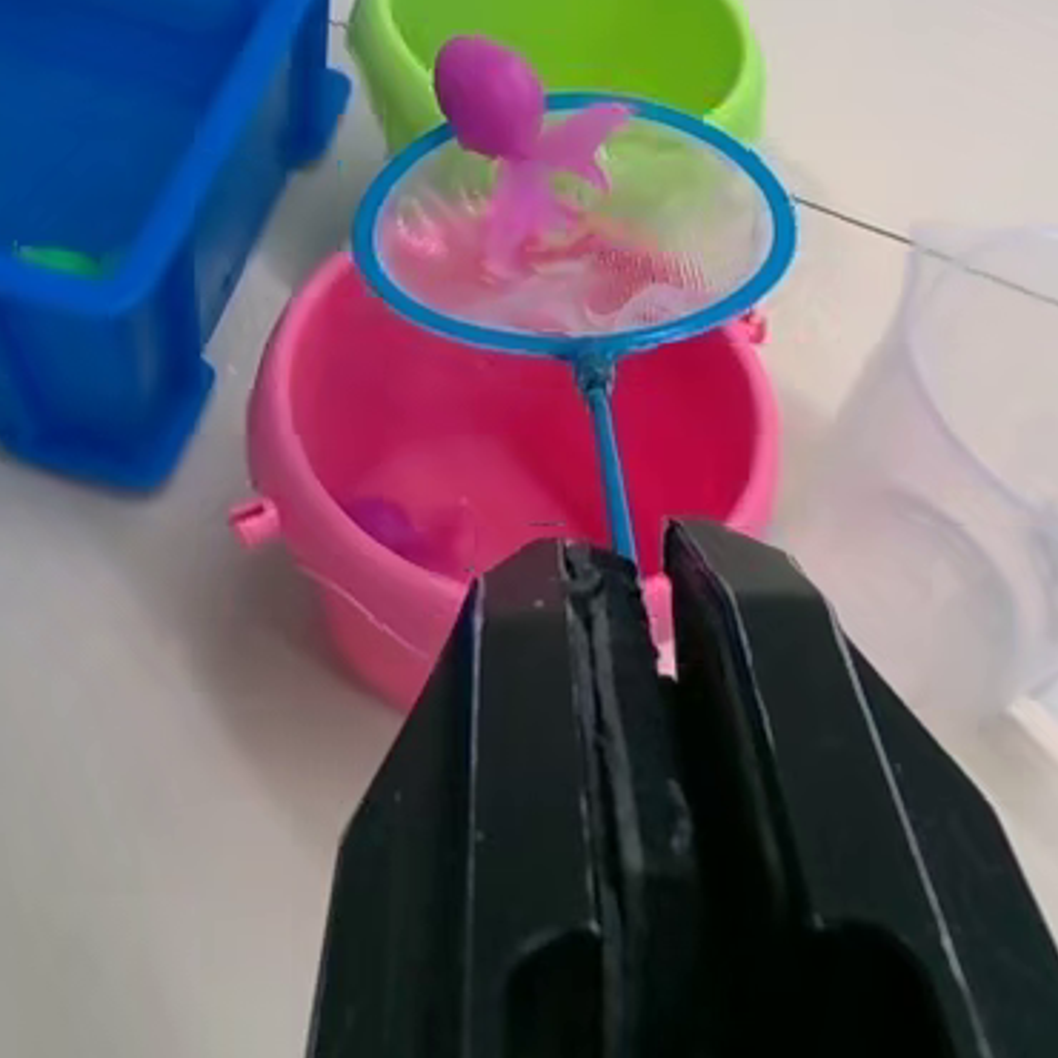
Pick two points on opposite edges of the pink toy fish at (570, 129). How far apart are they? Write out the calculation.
Physical size ≈ 2.9 cm
Endpoints: (481, 156), (626, 113)
Size in the image = √((626 − 481)² + (156 − 113)²) = 151 px
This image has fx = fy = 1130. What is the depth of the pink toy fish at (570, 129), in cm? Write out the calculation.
Depth = focal length × physical size ÷ size in the image = 1130 × 2.9 ÷ 151 = 21.7 cm
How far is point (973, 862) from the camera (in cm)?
6.0
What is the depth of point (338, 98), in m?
0.36
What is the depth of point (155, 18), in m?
0.36
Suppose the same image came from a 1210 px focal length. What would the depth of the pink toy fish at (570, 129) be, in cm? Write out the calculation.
Depth = focal length × physical size ÷ size in the image = 1210 × 2.9 ÷ 151 = 23.2 cm
